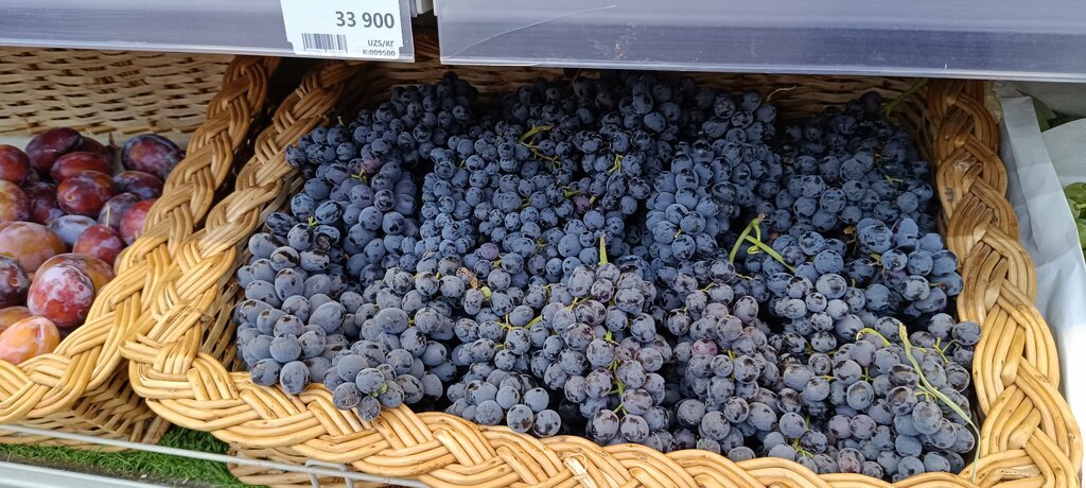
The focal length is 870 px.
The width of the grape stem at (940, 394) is 0.2 inches.
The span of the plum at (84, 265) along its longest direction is 2.0 inches.
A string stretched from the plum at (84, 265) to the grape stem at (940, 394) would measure 21.7 inches.
